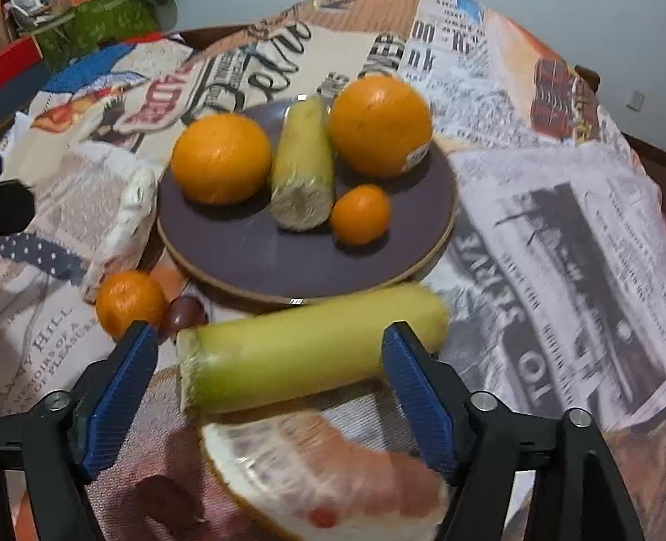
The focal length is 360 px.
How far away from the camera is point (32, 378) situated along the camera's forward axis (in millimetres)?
141

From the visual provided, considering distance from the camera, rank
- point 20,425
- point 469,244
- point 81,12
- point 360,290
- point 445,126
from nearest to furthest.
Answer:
point 20,425, point 360,290, point 469,244, point 445,126, point 81,12

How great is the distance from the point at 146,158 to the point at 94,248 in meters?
0.092

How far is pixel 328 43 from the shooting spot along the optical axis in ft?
1.335

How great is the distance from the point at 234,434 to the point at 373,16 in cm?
53.6

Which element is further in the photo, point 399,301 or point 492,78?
point 492,78

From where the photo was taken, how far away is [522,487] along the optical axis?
12.6 centimetres

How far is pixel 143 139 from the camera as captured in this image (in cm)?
26.2

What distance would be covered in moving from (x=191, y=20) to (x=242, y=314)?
1.729 m

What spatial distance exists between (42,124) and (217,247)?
34.5cm

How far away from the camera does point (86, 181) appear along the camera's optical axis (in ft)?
0.758

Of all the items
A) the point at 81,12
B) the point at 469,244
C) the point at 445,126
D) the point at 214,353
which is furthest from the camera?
the point at 81,12

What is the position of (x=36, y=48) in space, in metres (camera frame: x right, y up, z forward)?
(-0.856, 0.657, 0.660)

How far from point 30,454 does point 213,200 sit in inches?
7.02

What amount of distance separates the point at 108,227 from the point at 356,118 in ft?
0.580

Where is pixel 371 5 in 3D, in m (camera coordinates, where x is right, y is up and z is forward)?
(0.078, 0.395, 0.448)

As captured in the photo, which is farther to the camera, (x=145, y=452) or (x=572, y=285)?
(x=572, y=285)

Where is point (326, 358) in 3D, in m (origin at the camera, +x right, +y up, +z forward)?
(-0.002, -0.032, 0.130)

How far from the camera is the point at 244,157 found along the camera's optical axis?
0.651 feet

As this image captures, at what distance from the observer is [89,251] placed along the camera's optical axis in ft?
0.656

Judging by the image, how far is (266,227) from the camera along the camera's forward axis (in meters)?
0.218

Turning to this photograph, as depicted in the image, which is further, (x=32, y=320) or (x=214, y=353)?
(x=32, y=320)

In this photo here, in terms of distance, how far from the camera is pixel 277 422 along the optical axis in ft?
0.441
